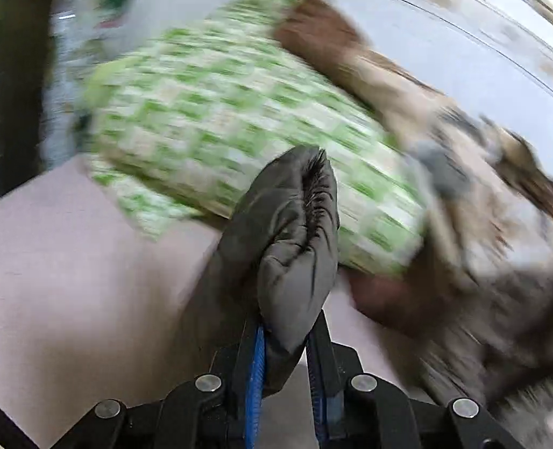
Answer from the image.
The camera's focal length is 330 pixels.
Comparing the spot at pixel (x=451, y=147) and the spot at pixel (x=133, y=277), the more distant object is the spot at pixel (x=451, y=147).
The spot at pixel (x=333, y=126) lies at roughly 412 millimetres from the camera.
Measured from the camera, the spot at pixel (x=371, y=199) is 390 millimetres away.
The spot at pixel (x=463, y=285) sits 417 millimetres from the camera.
